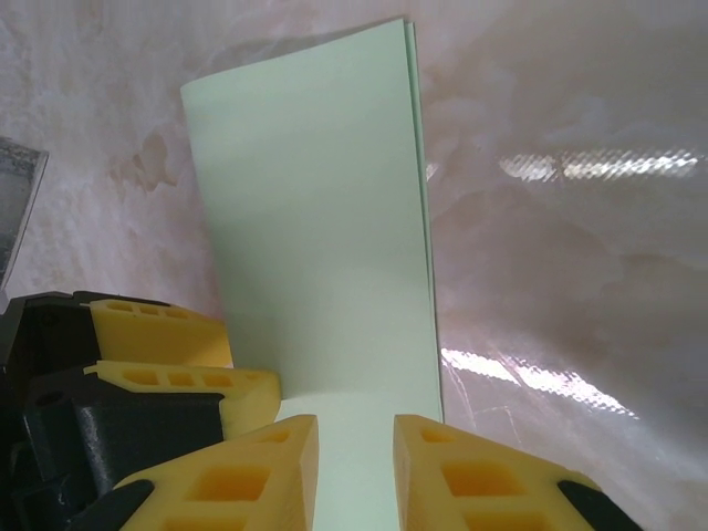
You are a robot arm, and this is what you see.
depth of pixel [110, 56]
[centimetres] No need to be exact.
The camera is 22 cm from pixel [110, 56].
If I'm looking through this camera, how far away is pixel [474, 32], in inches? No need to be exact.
Its depth is about 4 in.
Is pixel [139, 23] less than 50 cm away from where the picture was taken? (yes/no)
yes
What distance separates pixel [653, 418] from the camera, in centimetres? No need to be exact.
Its depth is about 9 cm.
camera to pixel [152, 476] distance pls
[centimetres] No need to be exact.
7 cm from the camera.
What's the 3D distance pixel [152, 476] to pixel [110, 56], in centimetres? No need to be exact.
~23 cm
